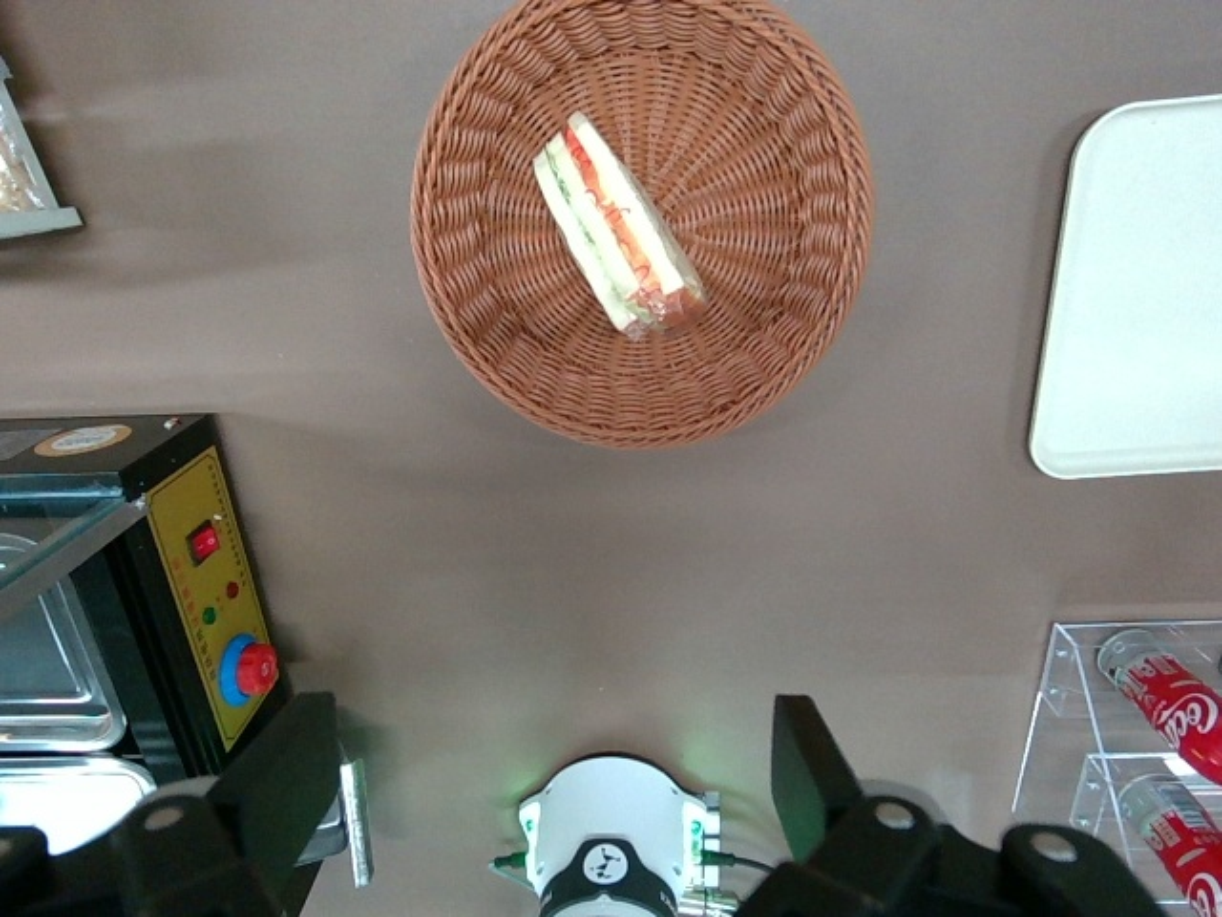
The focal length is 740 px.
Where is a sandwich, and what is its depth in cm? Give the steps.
Location: (615, 226)
Opposite edges: (574, 251), (651, 201)
Size in pixels = √((651 − 574)² + (251 − 201)²) = 92 px
True size ≈ 5.4 cm
Depth = focal length × true size ÷ size in pixels = 740 × 5.4 ÷ 92 = 43.4 cm
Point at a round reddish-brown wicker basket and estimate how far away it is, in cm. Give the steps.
Location: (497, 363)
Opposite edges: (411, 223), (869, 223)
Size in pixels = 869 − 411 = 458 px
True size ≈ 29.1 cm
Depth = focal length × true size ÷ size in pixels = 740 × 29.1 ÷ 458 = 47.0 cm
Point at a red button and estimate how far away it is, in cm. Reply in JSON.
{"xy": [205, 543], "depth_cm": 57.1}
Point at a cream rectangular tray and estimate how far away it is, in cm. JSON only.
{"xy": [1148, 287], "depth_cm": 52.4}
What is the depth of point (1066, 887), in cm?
8.8
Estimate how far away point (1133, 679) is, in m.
0.60
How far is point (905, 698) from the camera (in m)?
0.68
